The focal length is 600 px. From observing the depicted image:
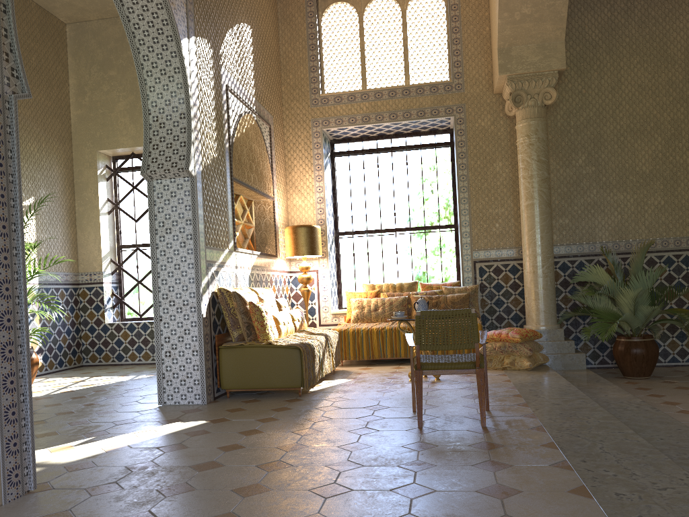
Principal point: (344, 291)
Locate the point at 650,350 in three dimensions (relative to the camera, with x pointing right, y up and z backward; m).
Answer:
(5.32, -1.02, -10.35)

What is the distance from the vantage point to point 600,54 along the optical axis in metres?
11.9

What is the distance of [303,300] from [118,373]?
407 cm

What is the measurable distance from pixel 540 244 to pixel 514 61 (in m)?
3.44

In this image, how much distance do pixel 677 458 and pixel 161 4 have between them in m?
7.69

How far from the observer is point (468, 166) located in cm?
1238

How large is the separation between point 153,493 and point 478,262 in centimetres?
918

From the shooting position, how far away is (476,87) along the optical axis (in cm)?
1234

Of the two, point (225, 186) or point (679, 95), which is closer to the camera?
point (225, 186)

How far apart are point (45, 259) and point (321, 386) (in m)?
5.87

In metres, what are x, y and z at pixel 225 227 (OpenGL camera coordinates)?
(-1.84, 1.00, -9.23)

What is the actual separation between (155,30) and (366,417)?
18.5ft

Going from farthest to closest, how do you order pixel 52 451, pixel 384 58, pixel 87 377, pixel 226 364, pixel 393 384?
pixel 384 58 → pixel 87 377 → pixel 393 384 → pixel 226 364 → pixel 52 451

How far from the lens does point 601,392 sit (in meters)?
8.57

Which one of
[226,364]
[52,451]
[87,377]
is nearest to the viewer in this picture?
[52,451]

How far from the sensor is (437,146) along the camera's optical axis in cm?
1343

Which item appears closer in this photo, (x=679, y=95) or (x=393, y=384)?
(x=393, y=384)

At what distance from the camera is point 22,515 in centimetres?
415

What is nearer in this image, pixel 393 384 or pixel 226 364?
pixel 226 364

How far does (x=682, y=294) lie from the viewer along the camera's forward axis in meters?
10.8

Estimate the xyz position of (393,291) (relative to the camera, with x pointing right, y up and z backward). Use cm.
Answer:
(101, 0, -1235)

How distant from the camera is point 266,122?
11675mm

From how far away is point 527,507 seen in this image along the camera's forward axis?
383cm
